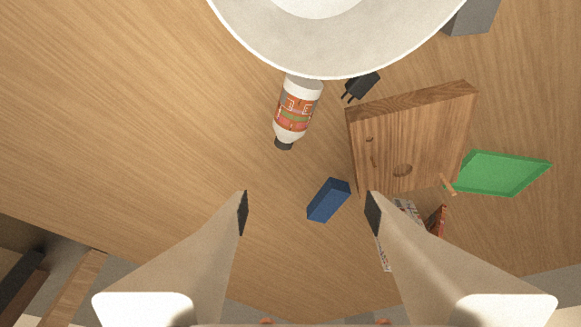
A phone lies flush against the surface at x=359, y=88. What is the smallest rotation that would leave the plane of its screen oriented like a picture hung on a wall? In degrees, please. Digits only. 90
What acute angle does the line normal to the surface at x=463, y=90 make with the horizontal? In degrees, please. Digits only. 0
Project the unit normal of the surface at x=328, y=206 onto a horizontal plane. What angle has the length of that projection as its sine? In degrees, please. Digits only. 0
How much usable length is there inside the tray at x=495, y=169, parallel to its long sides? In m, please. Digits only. 0.156
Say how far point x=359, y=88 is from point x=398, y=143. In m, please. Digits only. 0.109
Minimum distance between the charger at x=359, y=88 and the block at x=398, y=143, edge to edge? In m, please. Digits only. 0.014
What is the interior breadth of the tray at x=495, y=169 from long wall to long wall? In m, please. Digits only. 0.092
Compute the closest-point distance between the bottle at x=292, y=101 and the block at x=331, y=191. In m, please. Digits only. 0.123
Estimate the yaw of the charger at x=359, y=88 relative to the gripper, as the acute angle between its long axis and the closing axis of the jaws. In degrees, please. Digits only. 56
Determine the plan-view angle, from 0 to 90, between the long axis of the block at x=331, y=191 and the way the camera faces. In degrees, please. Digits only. 23
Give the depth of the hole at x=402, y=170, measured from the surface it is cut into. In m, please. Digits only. 0.008
